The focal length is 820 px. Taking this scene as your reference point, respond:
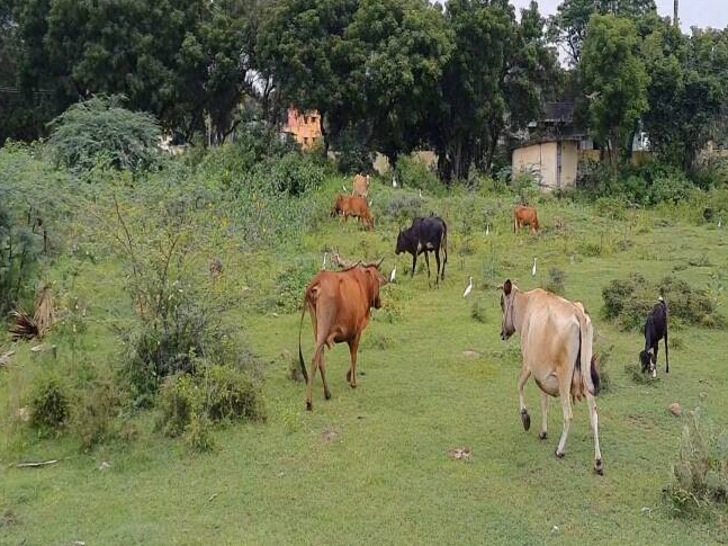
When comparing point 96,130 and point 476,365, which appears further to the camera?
point 96,130

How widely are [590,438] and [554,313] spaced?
4.41ft

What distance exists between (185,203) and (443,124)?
828 inches

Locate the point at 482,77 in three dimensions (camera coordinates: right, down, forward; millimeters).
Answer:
(4170, -6910, 28790)

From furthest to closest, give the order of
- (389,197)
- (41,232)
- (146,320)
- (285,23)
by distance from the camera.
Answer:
(285,23) > (389,197) > (41,232) > (146,320)

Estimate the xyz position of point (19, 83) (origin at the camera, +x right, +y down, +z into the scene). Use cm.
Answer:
(-1333, -732, 3183)

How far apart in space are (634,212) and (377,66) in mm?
9278

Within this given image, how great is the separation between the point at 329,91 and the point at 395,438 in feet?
66.9

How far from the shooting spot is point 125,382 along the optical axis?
8.11 meters

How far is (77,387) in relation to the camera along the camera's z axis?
7662mm

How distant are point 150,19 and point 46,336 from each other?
71.1 feet

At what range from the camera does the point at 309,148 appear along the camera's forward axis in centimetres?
2940

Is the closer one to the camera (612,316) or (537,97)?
(612,316)

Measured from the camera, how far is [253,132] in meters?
27.8

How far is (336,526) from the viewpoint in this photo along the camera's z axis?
18.7 ft

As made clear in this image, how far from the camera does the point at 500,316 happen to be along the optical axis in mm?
12196

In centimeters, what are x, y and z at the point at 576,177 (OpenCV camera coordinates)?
(859, -387, 3293)

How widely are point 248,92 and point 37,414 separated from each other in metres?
24.9

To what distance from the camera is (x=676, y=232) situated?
21218 millimetres

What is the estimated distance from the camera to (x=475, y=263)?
1646 centimetres

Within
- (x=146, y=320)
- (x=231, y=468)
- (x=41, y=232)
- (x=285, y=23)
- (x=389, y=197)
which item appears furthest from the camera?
(x=285, y=23)

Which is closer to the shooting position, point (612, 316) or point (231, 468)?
point (231, 468)

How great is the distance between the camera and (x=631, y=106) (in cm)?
2863
